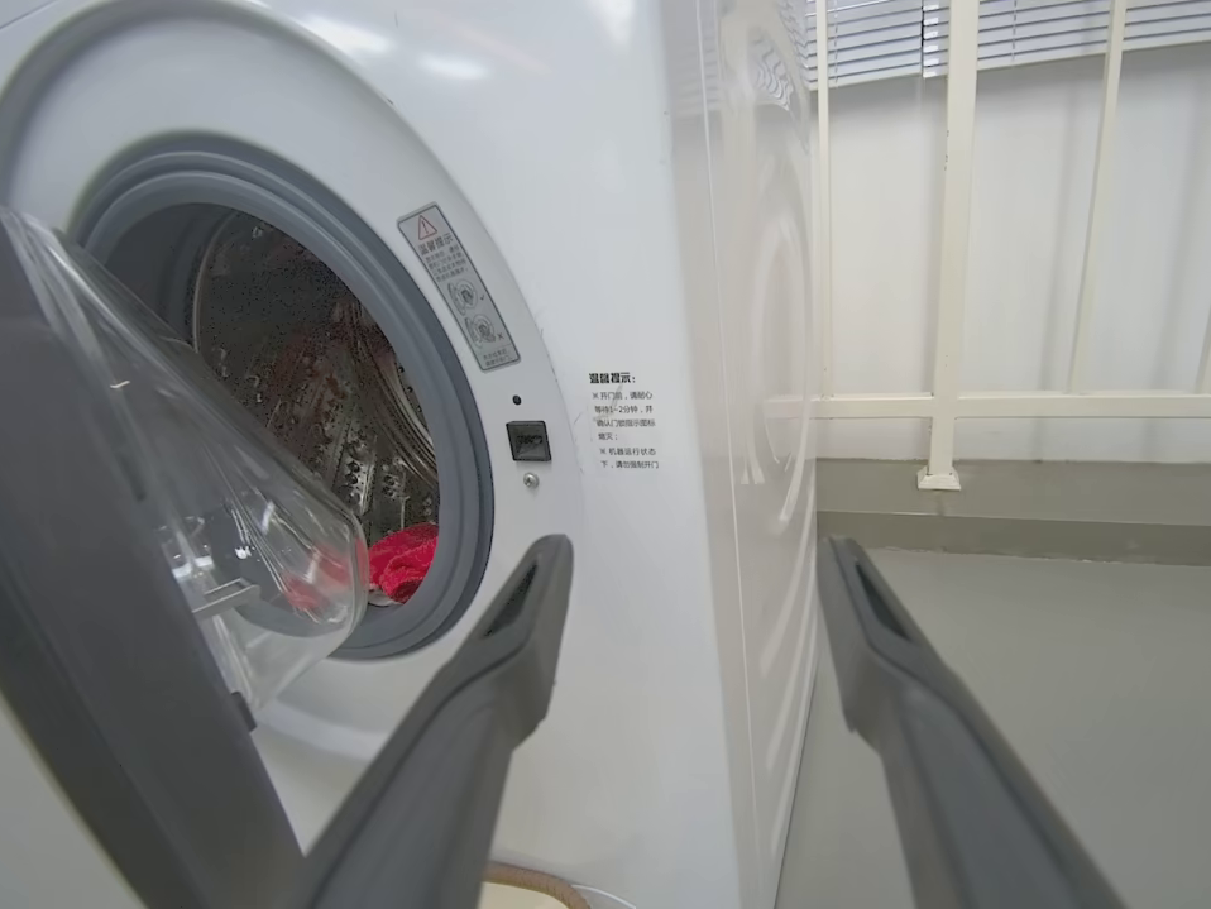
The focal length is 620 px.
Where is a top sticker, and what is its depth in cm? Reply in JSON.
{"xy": [426, 228], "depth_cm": 30.1}
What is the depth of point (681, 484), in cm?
29.4
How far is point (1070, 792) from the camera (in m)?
0.635
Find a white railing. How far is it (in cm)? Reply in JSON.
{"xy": [948, 405], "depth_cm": 117.1}
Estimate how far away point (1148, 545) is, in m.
1.002
